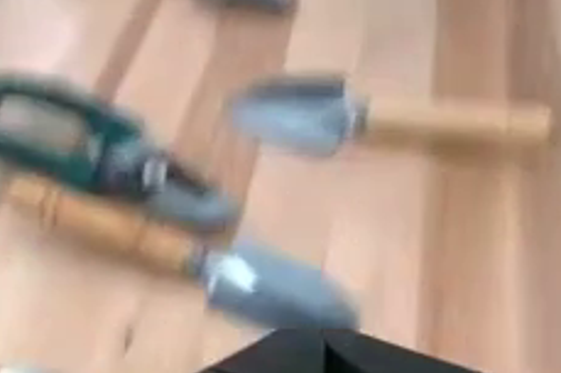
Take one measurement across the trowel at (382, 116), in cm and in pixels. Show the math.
Physical size ~ 16.8 cm
Endpoints: (231, 116), (549, 116)
Size in the image = 549 - 231 = 318 px
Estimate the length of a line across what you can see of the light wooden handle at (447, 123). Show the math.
Physical size ~ 9.4 cm
Endpoints: (366, 123), (549, 123)
Size in the image = 549 - 366 = 183 px
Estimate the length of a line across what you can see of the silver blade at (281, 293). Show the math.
Physical size ~ 7.4 cm
Endpoints: (203, 264), (357, 322)
Size in the image = sqrt((357 - 203)**2 + (322 - 264)**2) = 165 px
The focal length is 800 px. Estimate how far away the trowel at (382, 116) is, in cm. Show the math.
Distance from the camera = focal length * physical size / size in the image = 800 * 16.8 / 318 = 42.3 cm
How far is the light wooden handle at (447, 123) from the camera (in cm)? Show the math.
Distance from the camera = focal length * physical size / size in the image = 800 * 9.4 / 183 = 41.1 cm
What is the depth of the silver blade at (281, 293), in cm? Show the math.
Distance from the camera = focal length * physical size / size in the image = 800 * 7.4 / 165 = 35.9 cm
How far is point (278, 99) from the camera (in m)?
0.450
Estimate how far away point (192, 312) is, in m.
0.353
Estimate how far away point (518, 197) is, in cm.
39.9
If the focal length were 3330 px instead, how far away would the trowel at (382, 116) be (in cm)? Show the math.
Distance from the camera = focal length * physical size / size in the image = 3330 * 16.8 / 318 = 175.9 cm
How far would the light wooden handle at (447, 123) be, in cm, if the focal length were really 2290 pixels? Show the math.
Distance from the camera = focal length * physical size / size in the image = 2290 * 9.4 / 183 = 117.6 cm
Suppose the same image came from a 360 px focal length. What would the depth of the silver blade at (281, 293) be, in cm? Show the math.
Distance from the camera = focal length * physical size / size in the image = 360 * 7.4 / 165 = 16.1 cm
